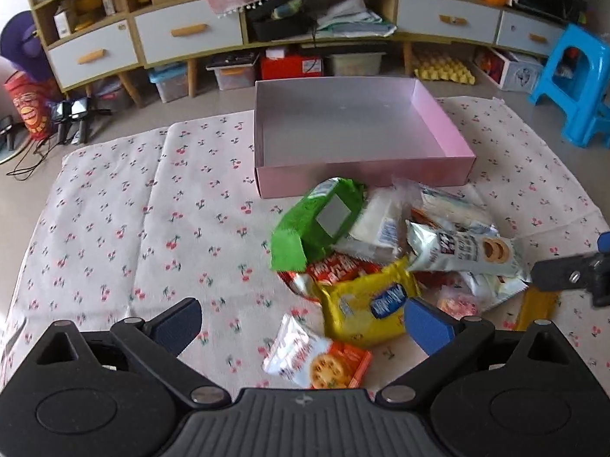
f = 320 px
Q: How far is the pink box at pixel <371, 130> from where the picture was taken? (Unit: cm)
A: I'd estimate 42.2 cm.
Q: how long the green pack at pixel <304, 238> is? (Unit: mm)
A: It comes to about 109 mm.
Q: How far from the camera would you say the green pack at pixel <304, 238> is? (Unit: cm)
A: It's about 24.8 cm away.
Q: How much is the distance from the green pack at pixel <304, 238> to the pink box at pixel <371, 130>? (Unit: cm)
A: I'd say 24.1 cm.
